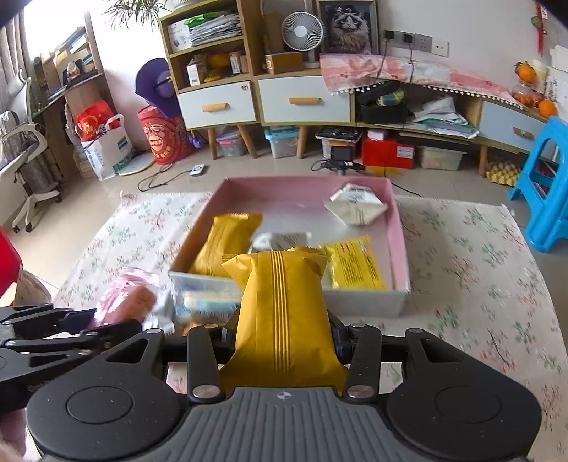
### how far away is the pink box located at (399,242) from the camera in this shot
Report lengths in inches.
10.7 inches.

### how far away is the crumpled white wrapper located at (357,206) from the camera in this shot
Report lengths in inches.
12.5 inches.

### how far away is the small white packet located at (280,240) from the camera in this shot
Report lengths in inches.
10.8 inches.

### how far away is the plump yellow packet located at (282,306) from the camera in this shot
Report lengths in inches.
4.2 inches.

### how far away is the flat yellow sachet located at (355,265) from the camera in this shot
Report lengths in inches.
10.8 inches.

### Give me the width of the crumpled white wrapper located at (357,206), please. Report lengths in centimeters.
Something like 5.9 centimeters.

